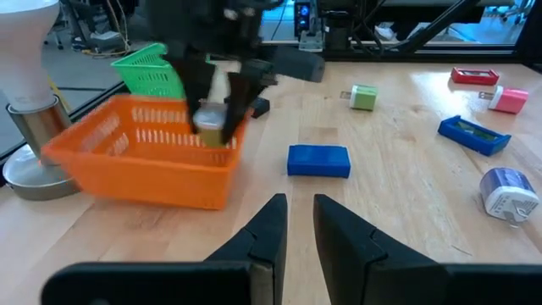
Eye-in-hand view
> To get the orange tray seen at (x=136, y=143) to the horizontal middle of the wrist-camera image, which way does it need to be moved sideways?
right
> Which direction, right or left, would a robot push the blue block seen at (x=315, y=160) to get it to the orange tray seen at (x=136, y=143)?
left
